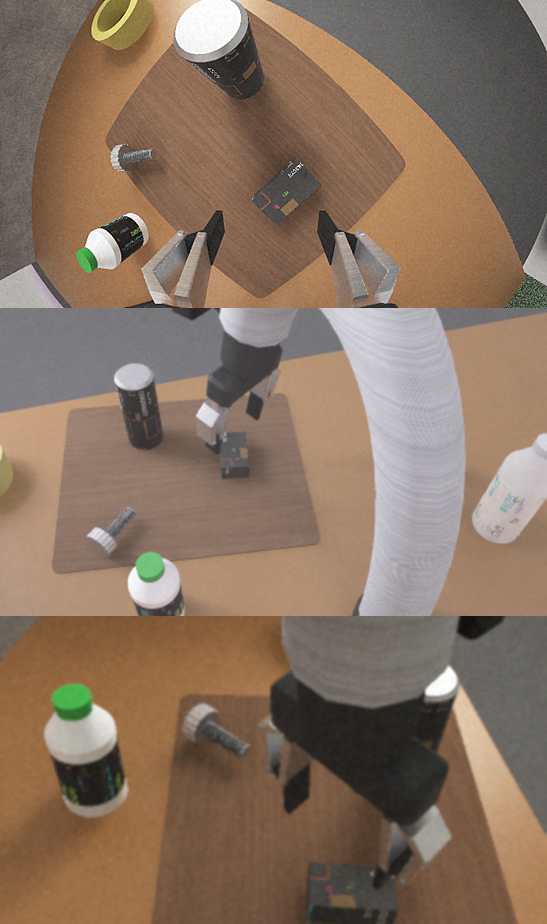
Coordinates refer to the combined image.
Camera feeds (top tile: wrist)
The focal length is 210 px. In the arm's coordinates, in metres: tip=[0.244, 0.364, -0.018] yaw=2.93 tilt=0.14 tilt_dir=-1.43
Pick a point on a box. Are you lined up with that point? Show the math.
Box: at (286, 191)
Spot straight below the gripper: (273, 202)
Gap right in the picture ≈ 0.014 m
Gap up in the picture ≈ 0.013 m
Picture right, in the arm's axes = (cos(yaw), sin(yaw)) = (cos(2.93), sin(2.93)) = (-0.978, 0.210)
Picture up, in the arm's axes = (-sin(yaw), cos(yaw)) = (-0.210, -0.978)
Move = gap right × picture right + gap up × picture up = 0.014 × (-0.978, 0.210) + 0.013 × (-0.210, -0.978) = (-0.016, -0.010) m
Target = tip + move = (0.244, 0.364) + (-0.016, -0.010) = (0.228, 0.354) m
Distance to move = √((-0.016)² + (-0.010)²) = 0.019 m
Lined up (within 0.02 m)? 0.019 < 0.02, so yes
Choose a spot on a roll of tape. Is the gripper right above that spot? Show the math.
Roll of tape: at (125, 26)
Spot straight below the gripper: (273, 202)
Gap right in the picture ≈ -0.214 m
Gap up in the picture ≈ 0.239 m
Picture right, in the arm's axes = (cos(yaw), sin(yaw)) = (cos(2.93), sin(2.93)) = (-0.978, 0.210)
Picture up, in the arm's axes = (-sin(yaw), cos(yaw)) = (-0.210, -0.978)
Move = gap right × picture right + gap up × picture up = -0.214 × (-0.978, 0.210) + 0.239 × (-0.210, -0.978) = (0.159, -0.279) m
Target = tip + move = (0.244, 0.364) + (0.159, -0.279) = (0.403, 0.085) m
Distance to move = √(0.159² + (-0.279)²) = 0.321 m
Lined up (within 0.02 m)? 0.321 ≥ 0.02, so no
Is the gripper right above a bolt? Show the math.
Bolt: at (125, 156)
Spot straight below the gripper: (273, 202)
Gap right in the picture ≈ -0.198 m
Gap up in the picture ≈ 0.050 m
Picture right, in the arm's axes = (cos(yaw), sin(yaw)) = (cos(2.93), sin(2.93)) = (-0.978, 0.210)
Picture up, in the arm's axes = (-sin(yaw), cos(yaw)) = (-0.210, -0.978)
Move = gap right × picture right + gap up × picture up = -0.198 × (-0.978, 0.210) + 0.050 × (-0.210, -0.978) = (0.183, -0.090) m
Target = tip + move = (0.244, 0.364) + (0.183, -0.090) = (0.427, 0.274) m
Distance to move = √(0.183² + (-0.090)²) = 0.204 m
Lined up (within 0.02 m)? 0.204 ≥ 0.02, so no
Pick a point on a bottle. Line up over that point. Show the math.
Bottle: at (112, 243)
Spot straight below the gripper: (273, 202)
Gap right in the picture ≈ -0.201 m
Gap up in the picture ≈ -0.056 m
Picture right, in the arm's axes = (cos(yaw), sin(yaw)) = (cos(2.93), sin(2.93)) = (-0.978, 0.210)
Picture up, in the arm's axes = (-sin(yaw), cos(yaw)) = (-0.210, -0.978)
Move = gap right × picture right + gap up × picture up = -0.201 × (-0.978, 0.210) + (-0.056) × (-0.210, -0.978) = (0.208, 0.013) m
Target = tip + move = (0.244, 0.364) + (0.208, 0.013) = (0.452, 0.377) m
Distance to move = √(0.208² + 0.013²) = 0.208 m
Lined up already (within 0.02 m)? 0.208 ≥ 0.02, so no
